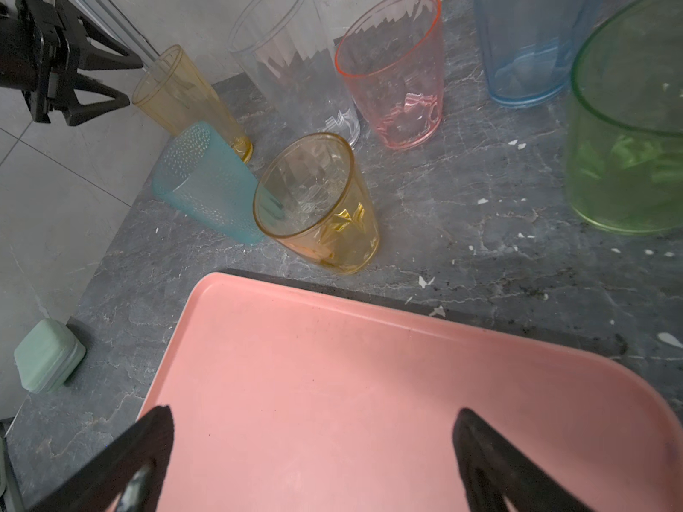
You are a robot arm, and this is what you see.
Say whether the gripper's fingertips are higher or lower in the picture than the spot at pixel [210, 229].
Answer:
In the picture, the gripper's fingertips appear lower than the spot at pixel [210, 229].
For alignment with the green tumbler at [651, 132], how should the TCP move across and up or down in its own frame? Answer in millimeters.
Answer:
It's 131 millimeters to the right and 78 millimeters up in the gripper's frame.
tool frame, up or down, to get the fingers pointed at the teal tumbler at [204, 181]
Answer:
In the end effector's frame, the vertical direction toward the teal tumbler at [204, 181] is up.
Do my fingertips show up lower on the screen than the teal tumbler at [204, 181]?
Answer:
Yes.
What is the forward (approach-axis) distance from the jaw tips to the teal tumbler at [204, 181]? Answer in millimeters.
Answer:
192 millimeters along the approach axis.
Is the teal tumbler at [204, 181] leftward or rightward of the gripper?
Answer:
Going by the photo, left.
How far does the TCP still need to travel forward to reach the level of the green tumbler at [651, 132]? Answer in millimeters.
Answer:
Around 55 millimeters to go.
